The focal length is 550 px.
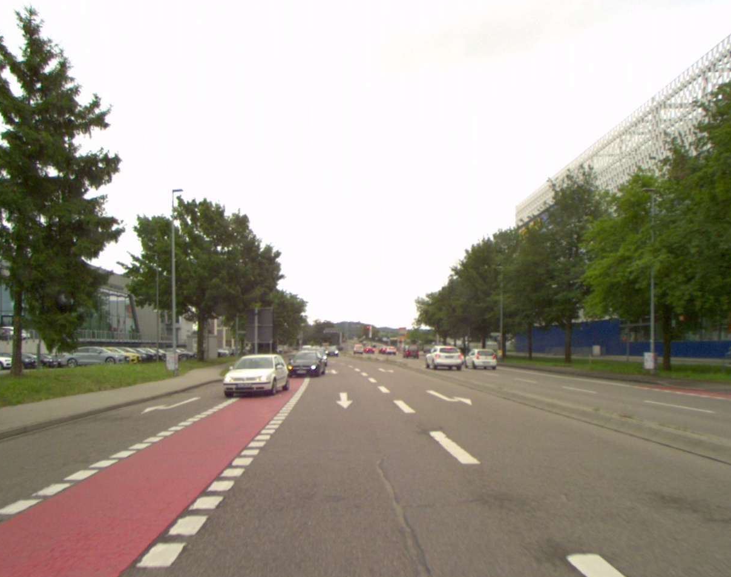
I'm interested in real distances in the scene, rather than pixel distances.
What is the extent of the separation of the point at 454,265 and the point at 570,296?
3440 centimetres

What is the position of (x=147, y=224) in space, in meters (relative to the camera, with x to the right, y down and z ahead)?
(-17.93, -5.10, 44.98)

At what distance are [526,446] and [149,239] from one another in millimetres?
42417

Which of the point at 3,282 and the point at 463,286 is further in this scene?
the point at 463,286

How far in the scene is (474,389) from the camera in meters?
19.8

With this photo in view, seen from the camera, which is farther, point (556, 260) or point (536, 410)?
point (556, 260)

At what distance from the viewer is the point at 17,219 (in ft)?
60.2

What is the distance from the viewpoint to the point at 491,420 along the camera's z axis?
1197 centimetres

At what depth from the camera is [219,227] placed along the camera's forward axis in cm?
4253

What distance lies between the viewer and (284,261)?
49.0m

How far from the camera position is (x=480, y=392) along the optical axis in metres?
18.7

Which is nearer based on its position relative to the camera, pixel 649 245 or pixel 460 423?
pixel 460 423

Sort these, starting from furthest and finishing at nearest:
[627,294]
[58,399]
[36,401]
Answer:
[627,294] > [58,399] > [36,401]

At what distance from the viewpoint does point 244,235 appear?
148ft

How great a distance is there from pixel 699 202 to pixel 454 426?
88.4ft

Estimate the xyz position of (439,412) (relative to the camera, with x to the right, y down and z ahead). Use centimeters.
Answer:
(179, 311, 1354)

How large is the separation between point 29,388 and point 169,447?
33.7ft

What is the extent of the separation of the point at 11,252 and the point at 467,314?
59945 mm

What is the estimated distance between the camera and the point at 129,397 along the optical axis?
18403 millimetres

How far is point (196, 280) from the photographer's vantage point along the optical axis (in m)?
40.1

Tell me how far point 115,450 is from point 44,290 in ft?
41.0

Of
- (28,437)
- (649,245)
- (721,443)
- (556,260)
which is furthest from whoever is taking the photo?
(556,260)

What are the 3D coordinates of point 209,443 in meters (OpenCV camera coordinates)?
(-2.87, 2.83, 9.63)
